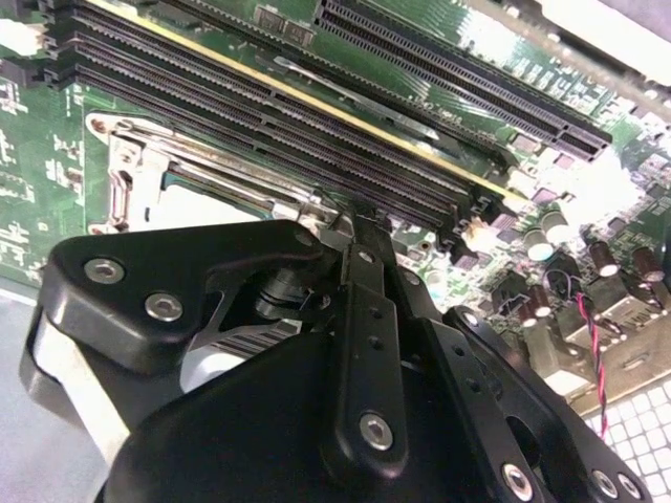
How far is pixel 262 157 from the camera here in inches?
5.65

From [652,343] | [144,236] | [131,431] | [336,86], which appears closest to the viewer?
[131,431]

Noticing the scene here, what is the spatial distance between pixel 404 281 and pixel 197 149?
0.085 metres

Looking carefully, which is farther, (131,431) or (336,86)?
(336,86)

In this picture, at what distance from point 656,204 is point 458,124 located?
7.5 centimetres

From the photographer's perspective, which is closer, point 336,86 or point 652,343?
point 336,86

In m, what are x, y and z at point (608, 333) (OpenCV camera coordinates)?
(0.107, 0.033, 0.160)

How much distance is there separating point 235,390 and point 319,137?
92 millimetres

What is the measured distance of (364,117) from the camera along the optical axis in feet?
0.424

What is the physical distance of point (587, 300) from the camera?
0.162m

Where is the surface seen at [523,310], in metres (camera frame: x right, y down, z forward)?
(0.078, 0.025, 0.169)

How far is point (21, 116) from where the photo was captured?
148 mm

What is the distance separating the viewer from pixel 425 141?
13.2 centimetres

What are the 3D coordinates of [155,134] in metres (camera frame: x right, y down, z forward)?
(-0.061, -0.040, 0.143)

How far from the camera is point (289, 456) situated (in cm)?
6.0

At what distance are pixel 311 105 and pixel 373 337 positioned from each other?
0.079m

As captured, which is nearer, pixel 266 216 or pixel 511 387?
pixel 511 387

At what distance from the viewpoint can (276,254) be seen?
0.324 ft

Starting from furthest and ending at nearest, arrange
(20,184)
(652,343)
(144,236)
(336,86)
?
(20,184) > (652,343) > (336,86) > (144,236)

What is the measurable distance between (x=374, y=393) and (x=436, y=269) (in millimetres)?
109

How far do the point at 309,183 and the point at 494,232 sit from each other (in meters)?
0.065

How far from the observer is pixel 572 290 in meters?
0.146

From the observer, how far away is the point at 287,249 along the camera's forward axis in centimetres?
10.2
